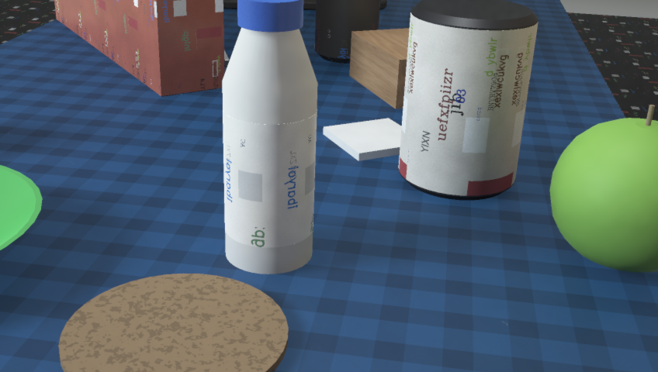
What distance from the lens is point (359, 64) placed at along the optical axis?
690 mm

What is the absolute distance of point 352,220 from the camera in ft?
1.481

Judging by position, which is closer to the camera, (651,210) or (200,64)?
(651,210)

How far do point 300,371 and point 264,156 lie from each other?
10.1 centimetres

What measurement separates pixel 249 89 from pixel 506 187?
199 mm

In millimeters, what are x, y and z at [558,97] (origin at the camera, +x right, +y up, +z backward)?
(196, 76, -679)

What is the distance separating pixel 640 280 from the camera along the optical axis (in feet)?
1.320

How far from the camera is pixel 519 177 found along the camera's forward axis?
51.8 centimetres

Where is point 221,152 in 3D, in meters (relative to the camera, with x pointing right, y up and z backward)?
(-0.073, 0.023, -0.538)

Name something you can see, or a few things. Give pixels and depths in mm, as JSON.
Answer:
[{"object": "tile", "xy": [367, 138], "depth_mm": 556}, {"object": "can", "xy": [465, 96], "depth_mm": 451}]

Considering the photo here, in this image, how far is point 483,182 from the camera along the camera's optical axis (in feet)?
1.554

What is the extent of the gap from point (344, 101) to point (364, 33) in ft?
0.260

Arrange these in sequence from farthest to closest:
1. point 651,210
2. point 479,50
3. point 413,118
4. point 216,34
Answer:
1. point 216,34
2. point 413,118
3. point 479,50
4. point 651,210

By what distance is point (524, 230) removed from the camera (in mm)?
448

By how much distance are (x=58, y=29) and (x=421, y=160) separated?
1.680ft

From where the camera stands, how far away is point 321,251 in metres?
0.417

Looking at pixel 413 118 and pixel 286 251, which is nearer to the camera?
pixel 286 251

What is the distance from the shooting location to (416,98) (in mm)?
470
